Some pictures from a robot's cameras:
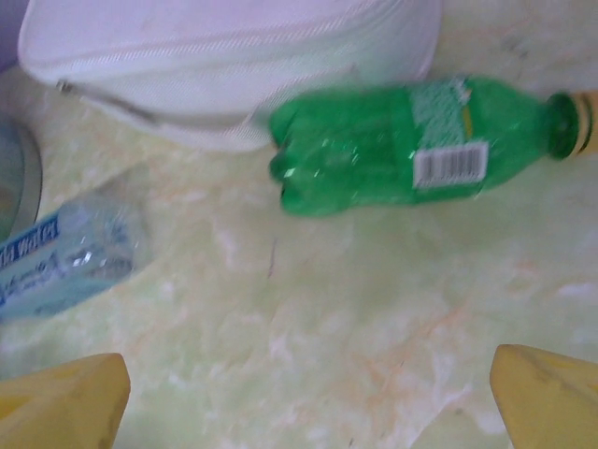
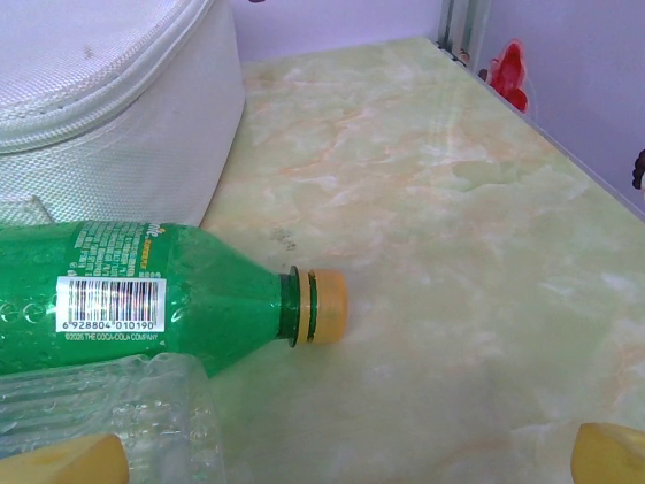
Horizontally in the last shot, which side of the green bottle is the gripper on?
Right
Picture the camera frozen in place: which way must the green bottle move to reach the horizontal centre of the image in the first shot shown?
Left
